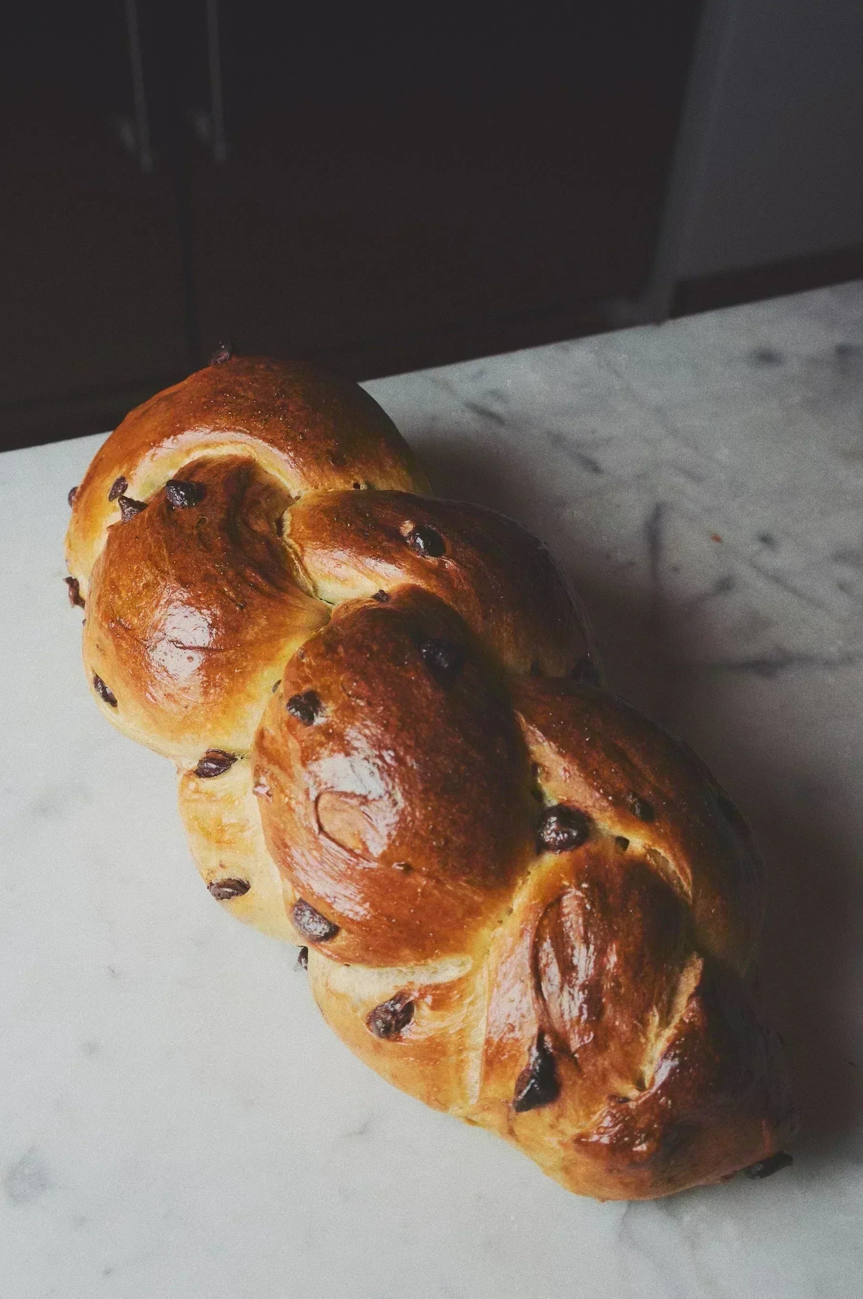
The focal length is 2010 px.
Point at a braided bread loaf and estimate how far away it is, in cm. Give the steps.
Position in the image: (430, 782)
Endpoints: (138, 412), (729, 1172)
Span in the image = √((729 - 138)² + (1172 - 412)²) = 963 px
Real span ≈ 22.5 cm
Distance from the camera = focal length · real span / span in the image = 2010 · 22.5 / 963 = 47.0 cm
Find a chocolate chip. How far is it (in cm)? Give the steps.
Position in the image: (537, 1079)
Endpoints: (521, 1113), (543, 1037)
Span in the image = √((543 - 521)² + (1113 - 1037)²) = 79 px
Real span ≈ 1.8 cm
Distance from the camera = focal length · real span / span in the image = 2010 · 1.8 / 79 = 45.8 cm
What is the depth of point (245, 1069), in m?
0.512
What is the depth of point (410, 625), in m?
0.478
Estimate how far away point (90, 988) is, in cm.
52.6
